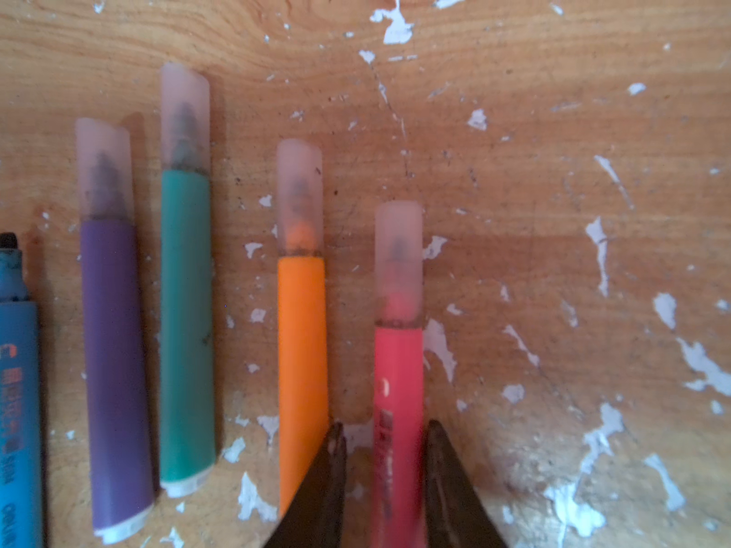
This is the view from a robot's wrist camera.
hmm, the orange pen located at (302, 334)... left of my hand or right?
left
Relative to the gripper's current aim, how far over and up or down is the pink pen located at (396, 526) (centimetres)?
right by 0.6 and down by 1.3
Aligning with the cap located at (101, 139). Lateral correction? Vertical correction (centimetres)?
left by 9.8 and up by 7.5
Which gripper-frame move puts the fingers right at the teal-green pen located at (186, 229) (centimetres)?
left by 6.4, up by 5.1 and forward by 3.8
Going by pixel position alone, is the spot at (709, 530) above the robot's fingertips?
no
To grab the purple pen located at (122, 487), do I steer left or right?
left
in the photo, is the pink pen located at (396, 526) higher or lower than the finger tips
lower
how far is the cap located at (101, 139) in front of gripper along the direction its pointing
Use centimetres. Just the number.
5.7
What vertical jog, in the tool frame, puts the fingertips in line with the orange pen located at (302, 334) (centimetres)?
up by 2.6
